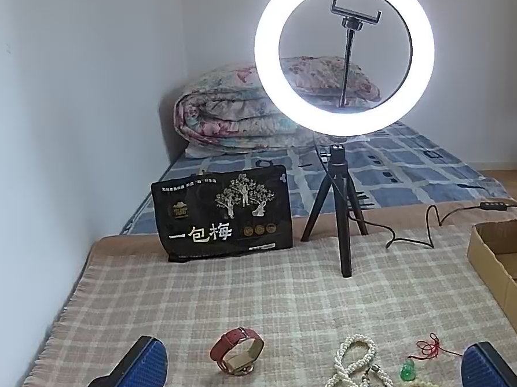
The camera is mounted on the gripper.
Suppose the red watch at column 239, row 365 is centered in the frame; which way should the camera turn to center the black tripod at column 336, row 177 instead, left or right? Right
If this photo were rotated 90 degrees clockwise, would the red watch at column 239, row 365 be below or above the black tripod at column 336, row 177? Above
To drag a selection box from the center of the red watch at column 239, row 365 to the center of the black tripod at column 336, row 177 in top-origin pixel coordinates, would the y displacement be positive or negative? Negative
